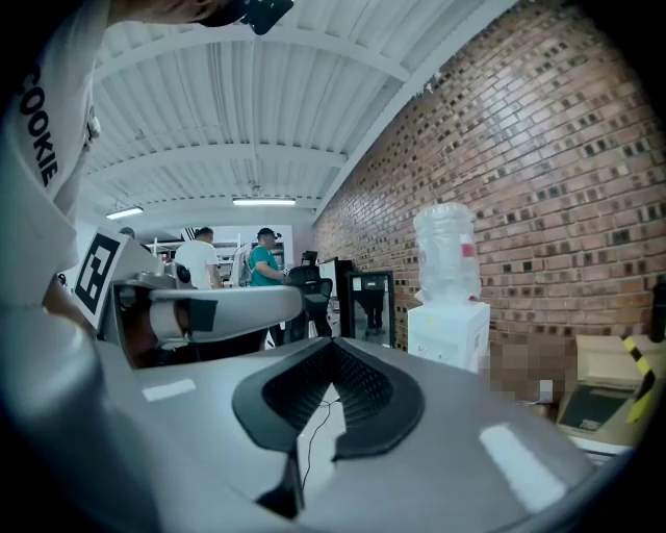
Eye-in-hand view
In this photo, of the dispenser located at (450, 332) and the point at (384, 263), the one closer to the camera is the dispenser located at (450, 332).
The picture puts the point at (356, 143) at a depth of 187 cm.
The range from the camera to the point at (418, 349) is 61 cm.
As far as I can tell, the point at (290, 144) is 182 cm from the camera.
The point at (265, 136) has a depth from the camera of 161 cm.
